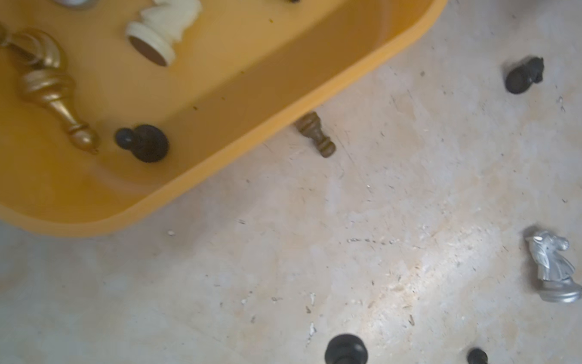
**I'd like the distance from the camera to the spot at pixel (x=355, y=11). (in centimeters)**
19.6

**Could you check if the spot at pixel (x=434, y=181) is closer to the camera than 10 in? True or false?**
true

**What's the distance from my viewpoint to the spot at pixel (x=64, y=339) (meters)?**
0.203

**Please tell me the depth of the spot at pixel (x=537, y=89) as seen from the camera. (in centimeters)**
19.7

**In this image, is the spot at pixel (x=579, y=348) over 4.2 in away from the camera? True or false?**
true

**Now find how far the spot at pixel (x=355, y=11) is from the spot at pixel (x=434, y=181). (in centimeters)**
12.0

